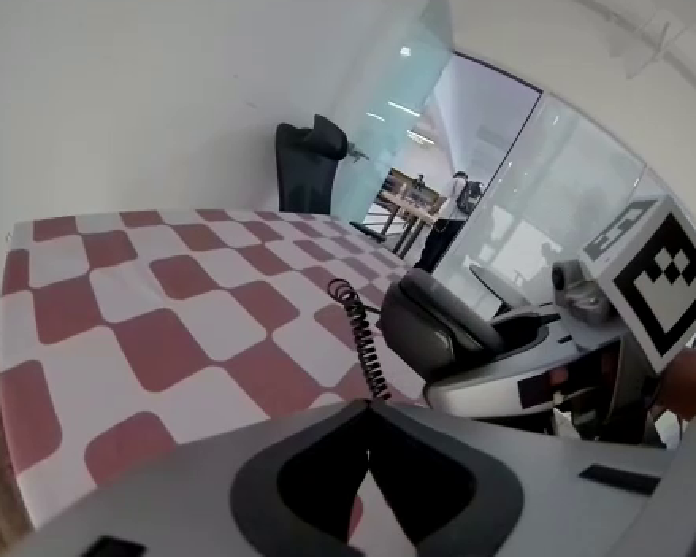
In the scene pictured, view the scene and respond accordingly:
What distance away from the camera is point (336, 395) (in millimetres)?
230

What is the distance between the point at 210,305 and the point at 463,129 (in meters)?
2.747

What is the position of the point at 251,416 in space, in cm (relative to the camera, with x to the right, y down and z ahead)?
(-8.1, 11.3, 17.6)

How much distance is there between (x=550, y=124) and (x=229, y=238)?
251.9 centimetres

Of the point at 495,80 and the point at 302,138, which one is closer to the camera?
the point at 302,138

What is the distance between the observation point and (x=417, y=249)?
10.766ft

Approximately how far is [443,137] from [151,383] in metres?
2.921

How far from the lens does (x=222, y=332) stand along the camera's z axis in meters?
0.234

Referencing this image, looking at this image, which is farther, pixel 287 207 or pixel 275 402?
pixel 287 207

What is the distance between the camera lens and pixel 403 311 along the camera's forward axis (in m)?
0.158

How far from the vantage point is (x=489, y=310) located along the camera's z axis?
207.9 cm

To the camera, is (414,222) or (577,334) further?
(414,222)

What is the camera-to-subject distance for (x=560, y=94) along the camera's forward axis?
131.0cm

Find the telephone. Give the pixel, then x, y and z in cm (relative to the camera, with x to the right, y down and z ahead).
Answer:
(438, 326), at (5.8, 3.1, 14.6)

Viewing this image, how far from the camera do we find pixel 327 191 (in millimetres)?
1388

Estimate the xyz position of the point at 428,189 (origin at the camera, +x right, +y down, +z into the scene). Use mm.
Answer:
(1006, -1127, 2816)

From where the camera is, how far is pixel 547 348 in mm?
110

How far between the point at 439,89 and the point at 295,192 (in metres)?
2.106
